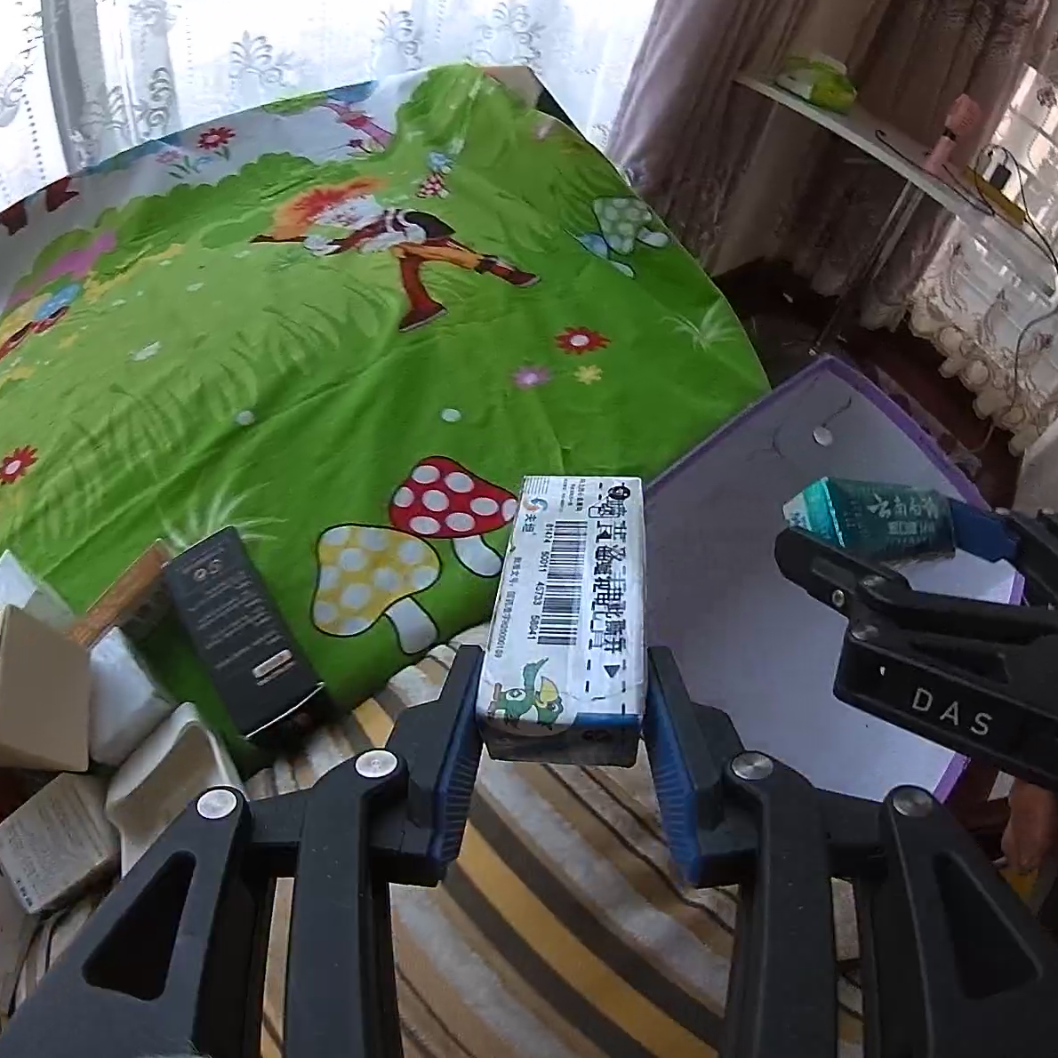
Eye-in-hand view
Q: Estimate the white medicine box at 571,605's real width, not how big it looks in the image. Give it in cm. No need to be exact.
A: 3 centimeters
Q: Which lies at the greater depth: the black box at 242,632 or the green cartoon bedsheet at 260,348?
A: the green cartoon bedsheet
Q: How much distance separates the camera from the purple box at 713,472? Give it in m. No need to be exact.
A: 0.34 meters
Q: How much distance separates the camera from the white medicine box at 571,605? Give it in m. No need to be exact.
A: 0.12 meters
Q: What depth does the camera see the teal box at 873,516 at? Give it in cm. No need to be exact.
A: 16 centimeters
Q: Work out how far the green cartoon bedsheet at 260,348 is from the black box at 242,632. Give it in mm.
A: 211 millimeters
